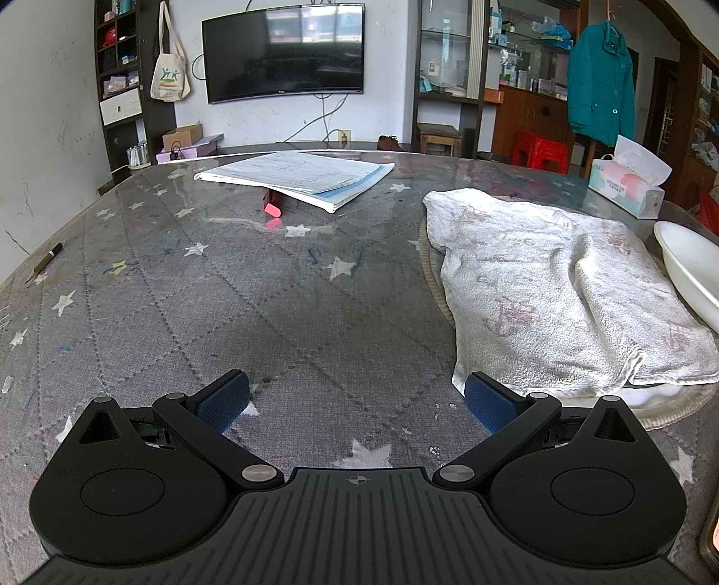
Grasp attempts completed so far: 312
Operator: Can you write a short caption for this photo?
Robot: A robot gripper reaches over a star-patterned table in a lived-in room.
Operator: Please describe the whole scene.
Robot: A black gripper with blue pads is in front of a table with a grey, star-patterned covering. On the table are some papers, a pen, a pale cloth, a box of tissues and part of a white dish. Behind it are a wall-mounted television, shelves and cabinets, and a teal garment on a hanger.
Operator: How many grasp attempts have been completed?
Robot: 312 grasp attempts
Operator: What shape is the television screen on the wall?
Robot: The television screen is a wide rectangle.
Operator: what is distance of the worktop seen at (x=252, y=306) to the camera
Robot: 21.2 cm
